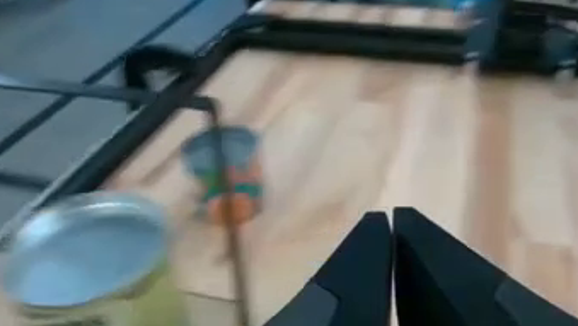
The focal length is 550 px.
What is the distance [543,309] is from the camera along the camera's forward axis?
0.065 meters

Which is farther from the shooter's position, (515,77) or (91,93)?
(515,77)

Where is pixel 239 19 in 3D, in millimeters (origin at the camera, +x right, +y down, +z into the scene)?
(-69, -204, 784)

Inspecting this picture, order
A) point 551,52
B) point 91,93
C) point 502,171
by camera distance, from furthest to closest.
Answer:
point 551,52
point 502,171
point 91,93

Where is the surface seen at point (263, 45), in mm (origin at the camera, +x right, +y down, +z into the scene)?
(-33, -158, 738)

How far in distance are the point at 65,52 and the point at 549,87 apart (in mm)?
2913

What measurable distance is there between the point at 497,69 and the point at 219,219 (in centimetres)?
39.2

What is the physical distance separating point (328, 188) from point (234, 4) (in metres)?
3.245

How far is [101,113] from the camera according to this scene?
245.3cm

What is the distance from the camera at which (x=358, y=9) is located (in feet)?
2.713

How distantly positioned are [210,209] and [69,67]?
2.697 meters

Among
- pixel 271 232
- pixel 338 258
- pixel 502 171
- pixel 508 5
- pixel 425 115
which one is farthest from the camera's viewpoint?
pixel 425 115

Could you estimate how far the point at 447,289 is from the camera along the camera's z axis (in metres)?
0.071

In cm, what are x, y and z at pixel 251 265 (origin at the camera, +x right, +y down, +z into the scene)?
(-2.7, 7.5, 41.6)

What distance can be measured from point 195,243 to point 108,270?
216mm

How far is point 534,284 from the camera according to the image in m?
0.377

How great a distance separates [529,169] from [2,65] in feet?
9.941

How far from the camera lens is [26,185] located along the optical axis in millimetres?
2040

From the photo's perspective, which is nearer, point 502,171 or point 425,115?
point 502,171

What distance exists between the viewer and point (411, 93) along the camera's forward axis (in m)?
0.611

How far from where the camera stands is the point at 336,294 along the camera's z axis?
0.231ft

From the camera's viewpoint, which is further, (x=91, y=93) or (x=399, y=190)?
(x=399, y=190)

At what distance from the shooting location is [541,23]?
1.132ft
